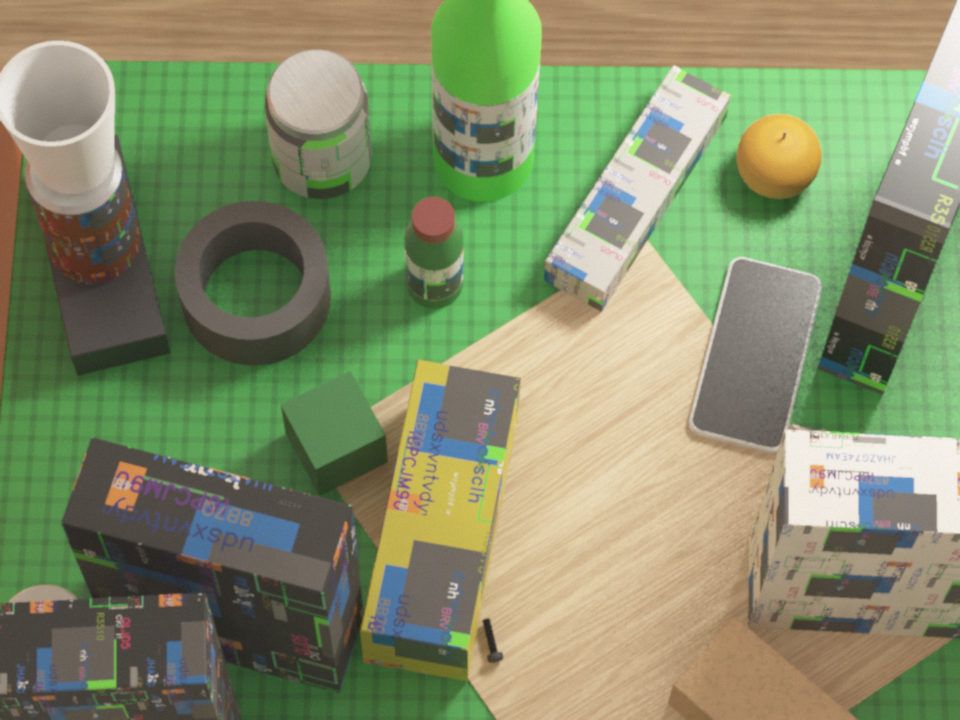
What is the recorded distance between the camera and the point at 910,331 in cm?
190.3

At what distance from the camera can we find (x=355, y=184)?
6.349 feet

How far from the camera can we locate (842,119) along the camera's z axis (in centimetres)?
197.1

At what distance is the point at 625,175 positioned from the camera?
1909mm

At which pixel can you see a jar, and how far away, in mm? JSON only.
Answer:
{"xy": [318, 124], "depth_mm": 1846}

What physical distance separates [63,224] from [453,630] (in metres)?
0.387

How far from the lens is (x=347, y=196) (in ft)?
6.371

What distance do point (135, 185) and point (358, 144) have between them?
7.15 inches

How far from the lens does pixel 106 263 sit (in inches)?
72.52

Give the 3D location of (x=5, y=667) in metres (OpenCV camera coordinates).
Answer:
(-0.275, 0.178, 1.498)

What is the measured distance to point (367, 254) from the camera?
1923 millimetres

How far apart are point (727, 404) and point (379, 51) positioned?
110.9 cm

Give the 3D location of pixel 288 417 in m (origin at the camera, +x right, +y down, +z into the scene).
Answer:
(-0.134, 0.040, 1.811)

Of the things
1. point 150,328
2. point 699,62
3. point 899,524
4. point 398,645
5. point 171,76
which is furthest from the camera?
point 699,62

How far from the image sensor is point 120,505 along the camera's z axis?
160.5cm

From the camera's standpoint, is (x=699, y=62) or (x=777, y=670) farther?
(x=699, y=62)

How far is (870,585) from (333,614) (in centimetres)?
35.7

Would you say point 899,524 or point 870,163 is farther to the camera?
point 870,163

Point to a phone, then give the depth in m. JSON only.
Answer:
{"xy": [755, 355], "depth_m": 1.883}
